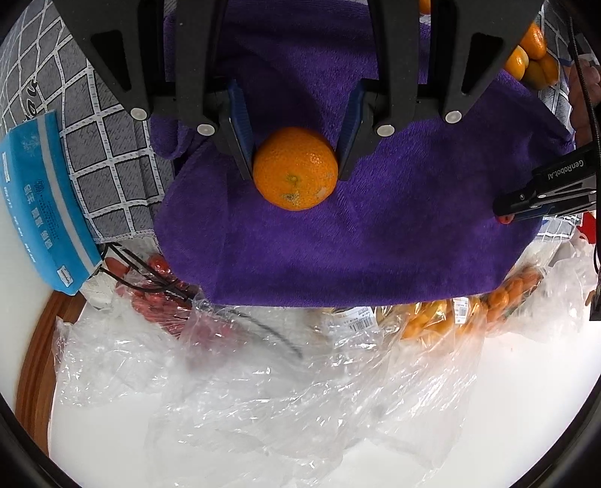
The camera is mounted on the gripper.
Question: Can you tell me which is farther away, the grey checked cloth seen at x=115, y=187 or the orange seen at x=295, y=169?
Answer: the grey checked cloth

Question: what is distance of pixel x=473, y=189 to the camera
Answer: ~15.5 centimetres

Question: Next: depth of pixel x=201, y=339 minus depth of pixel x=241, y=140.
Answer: ~9.1 centimetres

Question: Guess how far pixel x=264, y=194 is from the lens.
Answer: ~10.6 centimetres

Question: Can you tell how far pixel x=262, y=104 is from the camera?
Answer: ~11.9 centimetres

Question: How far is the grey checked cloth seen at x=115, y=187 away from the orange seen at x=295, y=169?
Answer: ~15.2 centimetres

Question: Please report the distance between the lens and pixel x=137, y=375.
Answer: ~20.3 centimetres

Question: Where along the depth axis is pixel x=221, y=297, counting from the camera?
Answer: ~17.4 centimetres

